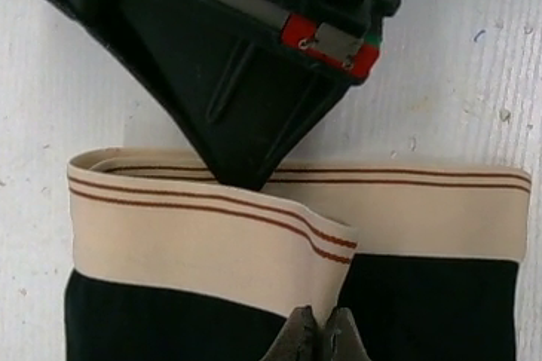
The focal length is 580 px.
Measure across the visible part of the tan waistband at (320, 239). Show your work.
Physical size ≈ 15.6 cm
Endpoints: (73, 226), (523, 251)
Size in pixels = √((523 − 73)² + (251 − 226)²) = 451 px
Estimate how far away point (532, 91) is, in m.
0.21
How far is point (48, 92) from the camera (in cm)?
22.0
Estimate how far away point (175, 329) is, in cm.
19.6
